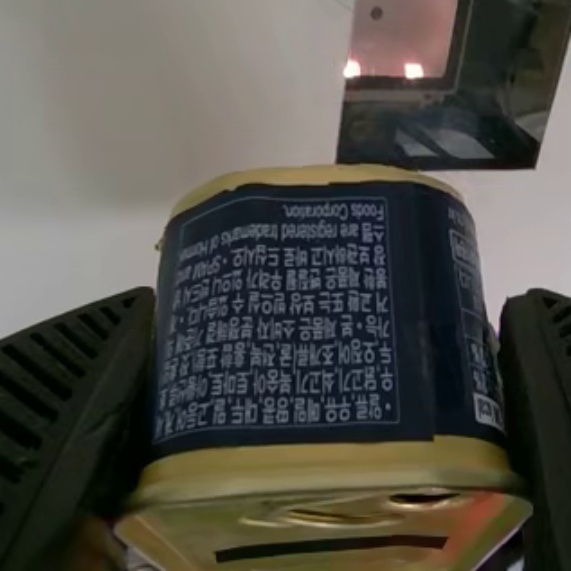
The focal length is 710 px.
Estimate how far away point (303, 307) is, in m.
0.10
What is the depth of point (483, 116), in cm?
21.7
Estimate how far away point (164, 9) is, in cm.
17.0
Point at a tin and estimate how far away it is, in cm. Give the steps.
Location: (319, 314)
Endpoints: (154, 394), (498, 373)
Apparent size = sqrt((498 - 154)**2 + (394 - 373)**2) = 345 px
True size ~ 4.9 cm
Depth = focal length * true size / apparent size = 710 * 4.9 / 345 = 10.1 cm
